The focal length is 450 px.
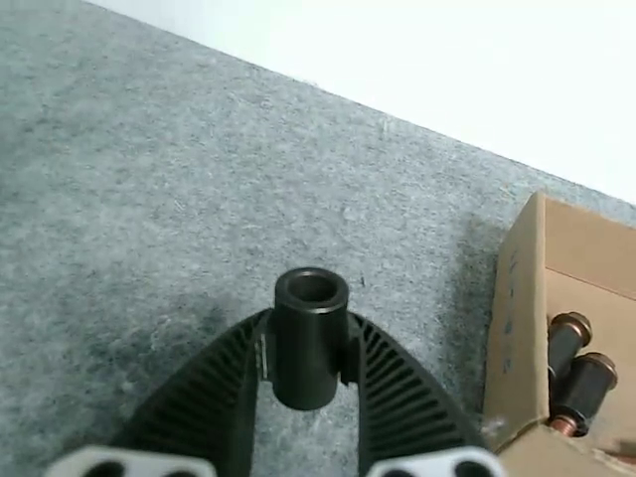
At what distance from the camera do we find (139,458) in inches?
2.74

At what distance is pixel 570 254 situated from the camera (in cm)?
28.0

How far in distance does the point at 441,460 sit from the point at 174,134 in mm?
304

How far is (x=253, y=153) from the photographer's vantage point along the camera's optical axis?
12.88 inches

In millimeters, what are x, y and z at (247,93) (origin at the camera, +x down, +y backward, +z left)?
(-128, -395, 72)

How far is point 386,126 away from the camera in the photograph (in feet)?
1.311

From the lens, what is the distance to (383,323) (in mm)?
233

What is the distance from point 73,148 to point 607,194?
0.420 m

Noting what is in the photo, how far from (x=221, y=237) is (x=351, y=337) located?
15.5cm

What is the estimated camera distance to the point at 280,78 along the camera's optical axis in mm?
432

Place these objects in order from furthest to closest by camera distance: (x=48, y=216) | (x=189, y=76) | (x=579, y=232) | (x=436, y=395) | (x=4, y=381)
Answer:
1. (x=189, y=76)
2. (x=579, y=232)
3. (x=48, y=216)
4. (x=4, y=381)
5. (x=436, y=395)

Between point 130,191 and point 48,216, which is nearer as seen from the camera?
point 48,216

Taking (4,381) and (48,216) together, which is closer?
(4,381)

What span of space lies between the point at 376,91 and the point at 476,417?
30.4 cm

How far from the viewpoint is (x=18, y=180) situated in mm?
258

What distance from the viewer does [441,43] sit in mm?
371

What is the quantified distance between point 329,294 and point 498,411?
11.0cm

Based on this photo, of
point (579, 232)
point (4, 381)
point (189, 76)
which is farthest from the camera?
point (189, 76)

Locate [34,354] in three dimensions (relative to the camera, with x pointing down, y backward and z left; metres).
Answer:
(0.047, -0.185, 0.122)

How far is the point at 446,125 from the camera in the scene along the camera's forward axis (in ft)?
1.337

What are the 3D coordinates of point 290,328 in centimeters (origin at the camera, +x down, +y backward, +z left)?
(2.3, -11.3, 1.0)

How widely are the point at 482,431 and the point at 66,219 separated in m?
0.234

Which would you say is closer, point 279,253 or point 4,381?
point 4,381
